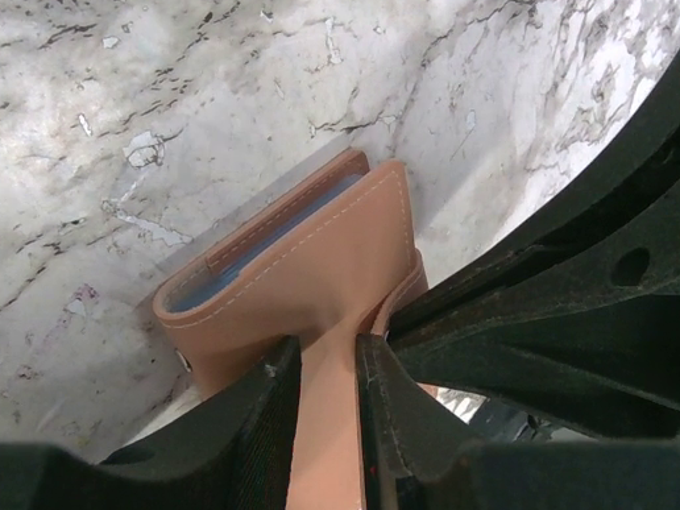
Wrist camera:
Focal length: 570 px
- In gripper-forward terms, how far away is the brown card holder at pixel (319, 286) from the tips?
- 1.1 cm
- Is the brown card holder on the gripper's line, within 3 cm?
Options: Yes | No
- Yes
